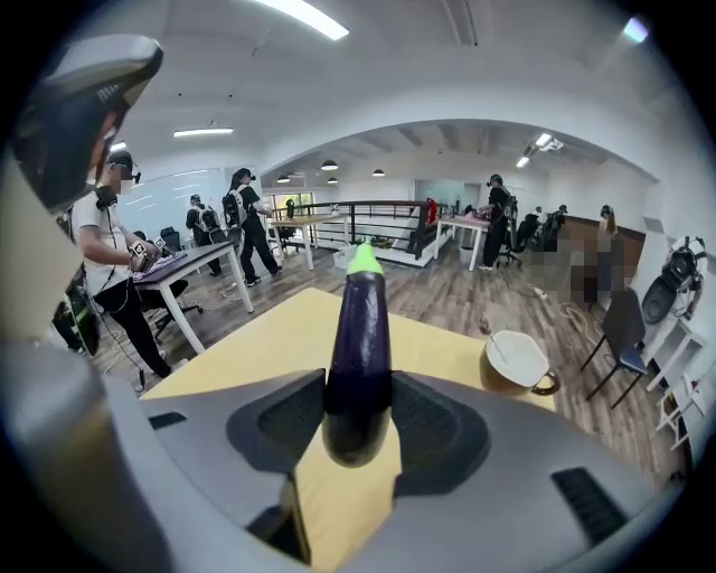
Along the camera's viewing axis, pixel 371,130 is 2.18 metres out.
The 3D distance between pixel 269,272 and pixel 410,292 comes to 2.38 metres.
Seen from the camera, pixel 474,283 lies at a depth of 2.23 metres.
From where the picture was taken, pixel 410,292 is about 2.07 metres away.
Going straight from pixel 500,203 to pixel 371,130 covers 2.40 metres.
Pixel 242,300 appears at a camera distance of 1.99 metres.
